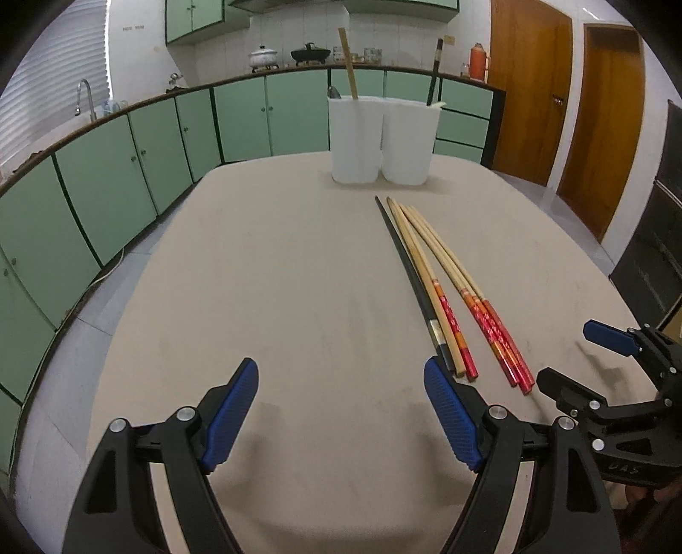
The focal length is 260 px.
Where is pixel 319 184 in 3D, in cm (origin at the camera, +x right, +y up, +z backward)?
(-2.9, 14.4, -33.9)

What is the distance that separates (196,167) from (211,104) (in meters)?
0.546

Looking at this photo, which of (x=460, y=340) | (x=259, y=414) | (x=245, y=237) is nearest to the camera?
(x=259, y=414)

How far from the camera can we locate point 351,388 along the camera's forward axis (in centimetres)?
14.7

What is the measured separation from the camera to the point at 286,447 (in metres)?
0.121

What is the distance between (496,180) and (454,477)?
0.486 meters

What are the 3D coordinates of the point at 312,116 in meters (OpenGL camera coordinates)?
(-0.197, 1.194, -1.516)

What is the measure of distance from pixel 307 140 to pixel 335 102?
164.9 centimetres

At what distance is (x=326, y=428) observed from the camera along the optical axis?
0.130 meters

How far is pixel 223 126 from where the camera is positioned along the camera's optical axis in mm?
1601

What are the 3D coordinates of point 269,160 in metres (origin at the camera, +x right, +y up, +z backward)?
(-0.131, 0.236, -0.425)

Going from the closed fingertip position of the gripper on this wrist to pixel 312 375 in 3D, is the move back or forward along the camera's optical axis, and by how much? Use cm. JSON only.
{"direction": "forward", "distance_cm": 2.2}

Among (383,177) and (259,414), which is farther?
(383,177)

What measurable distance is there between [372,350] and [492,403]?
8.8 centimetres

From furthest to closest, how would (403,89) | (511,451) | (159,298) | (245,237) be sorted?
1. (403,89)
2. (245,237)
3. (159,298)
4. (511,451)

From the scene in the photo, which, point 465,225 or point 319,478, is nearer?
point 319,478

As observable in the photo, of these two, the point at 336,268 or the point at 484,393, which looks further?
the point at 336,268

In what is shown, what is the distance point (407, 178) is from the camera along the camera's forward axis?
33.9 centimetres

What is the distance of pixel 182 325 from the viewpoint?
6.91 inches

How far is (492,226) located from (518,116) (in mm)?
2339

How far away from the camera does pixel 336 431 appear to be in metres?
0.128

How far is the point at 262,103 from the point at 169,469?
6.687 ft

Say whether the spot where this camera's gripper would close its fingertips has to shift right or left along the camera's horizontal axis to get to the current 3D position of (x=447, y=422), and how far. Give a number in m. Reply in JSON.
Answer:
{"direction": "right", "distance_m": 0.042}

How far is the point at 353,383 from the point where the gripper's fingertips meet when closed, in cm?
2.9

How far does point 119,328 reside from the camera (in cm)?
16.9

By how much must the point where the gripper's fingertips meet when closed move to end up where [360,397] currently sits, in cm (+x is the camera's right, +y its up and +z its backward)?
(1.2, -2.8, -1.2)

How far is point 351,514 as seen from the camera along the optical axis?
0.095 m
